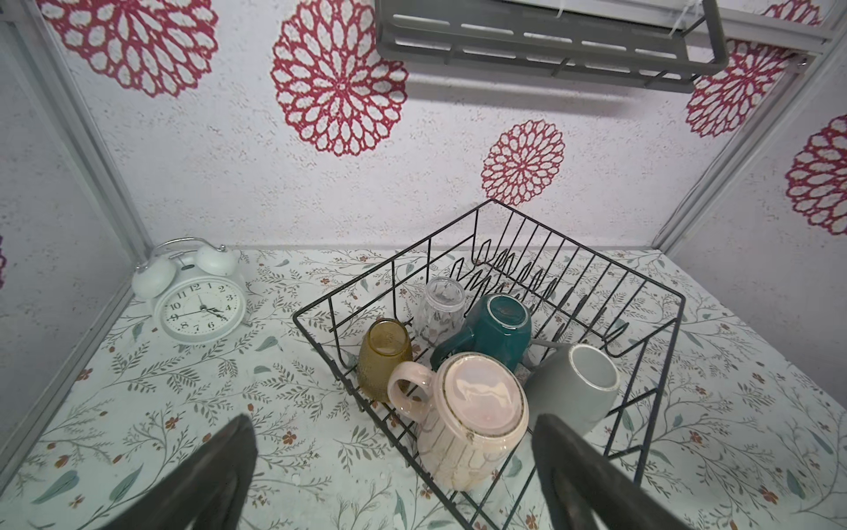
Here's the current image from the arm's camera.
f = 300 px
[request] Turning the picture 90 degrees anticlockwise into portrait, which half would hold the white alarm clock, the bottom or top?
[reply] bottom
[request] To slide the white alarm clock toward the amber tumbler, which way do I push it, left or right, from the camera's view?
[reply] right
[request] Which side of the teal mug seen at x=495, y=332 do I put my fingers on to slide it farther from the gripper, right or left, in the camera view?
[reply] left
